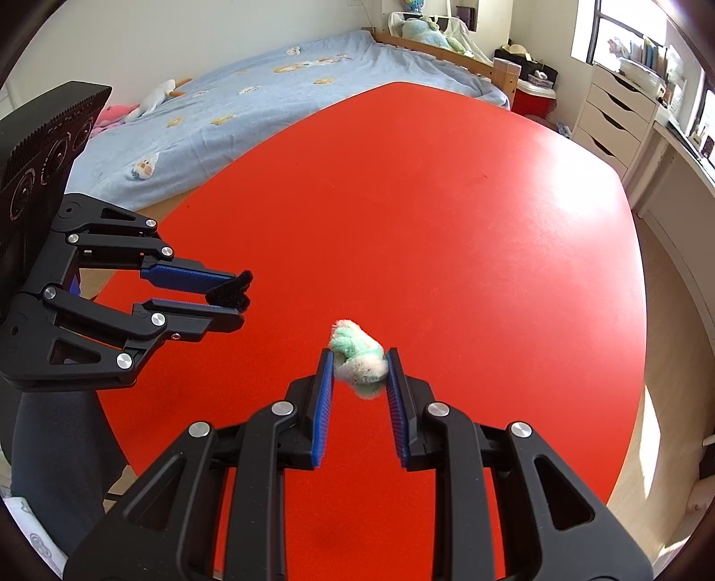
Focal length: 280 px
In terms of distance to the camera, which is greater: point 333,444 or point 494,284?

point 494,284

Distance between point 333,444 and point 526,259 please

8.3 in

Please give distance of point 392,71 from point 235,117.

22.4 in

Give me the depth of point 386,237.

8.9 in

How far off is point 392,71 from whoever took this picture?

27.9 in

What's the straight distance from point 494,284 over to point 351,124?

12.1 in

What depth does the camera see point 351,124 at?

13.8 in

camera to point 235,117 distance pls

19.3 in

